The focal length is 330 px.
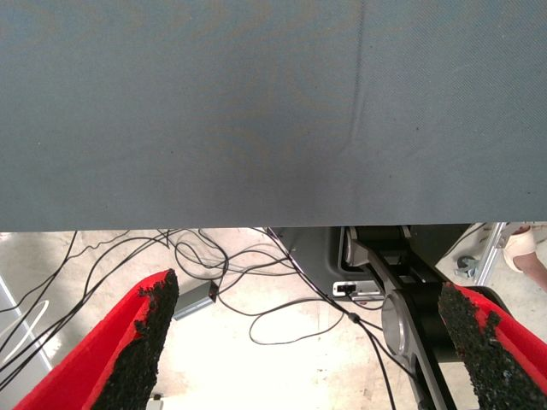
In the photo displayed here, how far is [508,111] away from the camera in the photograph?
22.4 cm

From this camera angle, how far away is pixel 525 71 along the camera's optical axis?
0.693 feet

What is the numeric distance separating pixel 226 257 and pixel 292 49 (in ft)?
3.987

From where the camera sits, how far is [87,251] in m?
1.265

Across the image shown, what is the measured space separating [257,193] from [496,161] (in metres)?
0.177

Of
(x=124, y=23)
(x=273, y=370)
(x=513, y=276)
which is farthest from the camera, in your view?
(x=273, y=370)

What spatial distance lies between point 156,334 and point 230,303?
1469 mm

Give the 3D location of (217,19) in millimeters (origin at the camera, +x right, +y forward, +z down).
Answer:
(-36, 191, -110)

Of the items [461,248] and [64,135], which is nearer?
[64,135]

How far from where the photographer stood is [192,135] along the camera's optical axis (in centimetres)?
22.4

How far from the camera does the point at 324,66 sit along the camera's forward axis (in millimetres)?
206

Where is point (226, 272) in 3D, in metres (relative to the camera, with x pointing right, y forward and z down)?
(-0.223, 1.396, 0.267)

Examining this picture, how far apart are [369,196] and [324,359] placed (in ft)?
5.371

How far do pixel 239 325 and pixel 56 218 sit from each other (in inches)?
55.45

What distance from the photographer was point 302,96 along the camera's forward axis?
0.215 metres

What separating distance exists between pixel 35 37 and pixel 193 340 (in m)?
1.608

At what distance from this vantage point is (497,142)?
9.22 inches

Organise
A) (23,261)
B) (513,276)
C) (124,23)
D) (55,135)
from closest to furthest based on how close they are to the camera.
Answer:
1. (124,23)
2. (55,135)
3. (23,261)
4. (513,276)

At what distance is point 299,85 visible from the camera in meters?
0.211

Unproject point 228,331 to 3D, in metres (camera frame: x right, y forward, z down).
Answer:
(-0.240, 1.574, 0.587)

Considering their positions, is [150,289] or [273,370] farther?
[273,370]

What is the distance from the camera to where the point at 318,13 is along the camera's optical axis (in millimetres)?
191
